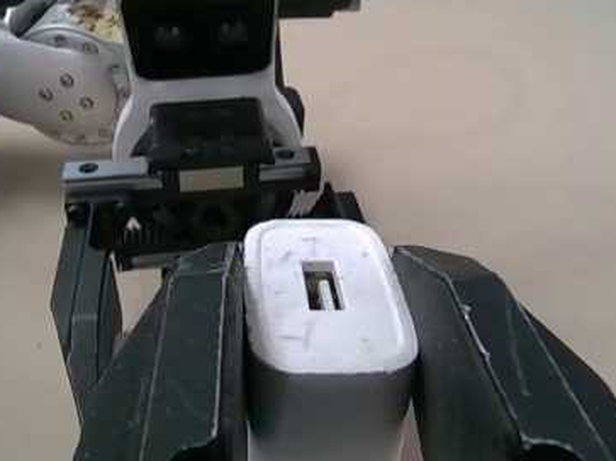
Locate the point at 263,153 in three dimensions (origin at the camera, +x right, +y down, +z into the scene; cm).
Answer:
(-1.2, -2.2, 18.6)

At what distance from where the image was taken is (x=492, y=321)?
0.246ft

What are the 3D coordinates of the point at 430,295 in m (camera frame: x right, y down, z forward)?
(0.015, 0.008, 0.085)

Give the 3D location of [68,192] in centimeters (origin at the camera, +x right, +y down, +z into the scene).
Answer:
(-6.5, -1.0, 17.8)

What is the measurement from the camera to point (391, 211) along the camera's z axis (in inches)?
11.42

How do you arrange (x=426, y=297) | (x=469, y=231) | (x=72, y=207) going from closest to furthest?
1. (x=426, y=297)
2. (x=72, y=207)
3. (x=469, y=231)

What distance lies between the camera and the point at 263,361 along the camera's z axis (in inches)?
3.17

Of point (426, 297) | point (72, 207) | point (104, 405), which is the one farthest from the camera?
point (72, 207)

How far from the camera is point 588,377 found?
0.07 m

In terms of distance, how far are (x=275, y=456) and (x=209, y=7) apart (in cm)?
12.2

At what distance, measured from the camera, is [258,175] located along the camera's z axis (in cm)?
18.7

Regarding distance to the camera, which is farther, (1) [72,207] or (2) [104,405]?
(1) [72,207]

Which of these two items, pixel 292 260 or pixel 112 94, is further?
pixel 112 94

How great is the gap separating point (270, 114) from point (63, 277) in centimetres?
8.9

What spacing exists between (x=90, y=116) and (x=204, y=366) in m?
0.24

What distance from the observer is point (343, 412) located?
0.08m

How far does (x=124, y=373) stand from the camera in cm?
6.6

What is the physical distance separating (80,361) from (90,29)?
0.17m

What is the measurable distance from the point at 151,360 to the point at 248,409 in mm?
23

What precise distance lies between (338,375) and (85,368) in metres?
0.09

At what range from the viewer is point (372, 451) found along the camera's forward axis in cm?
9.0

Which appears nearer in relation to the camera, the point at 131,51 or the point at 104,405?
the point at 104,405

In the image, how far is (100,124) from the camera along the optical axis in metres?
0.29
